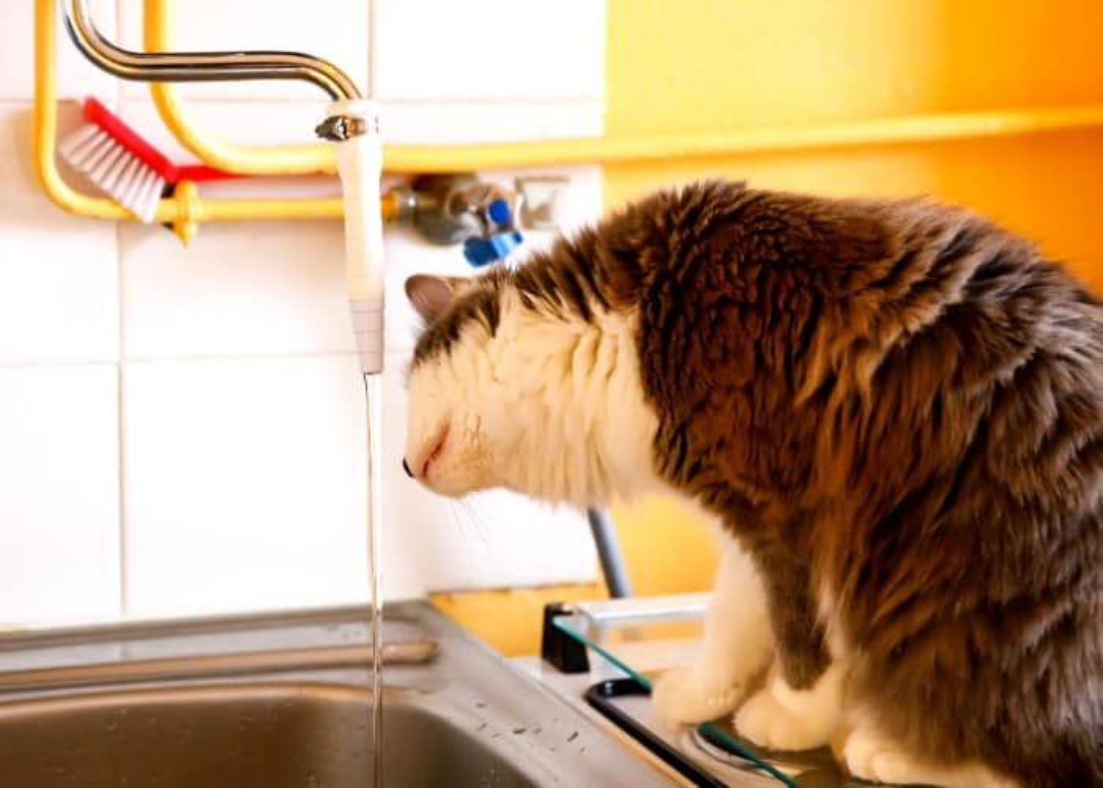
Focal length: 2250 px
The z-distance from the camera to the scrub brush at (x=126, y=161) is 145 centimetres.
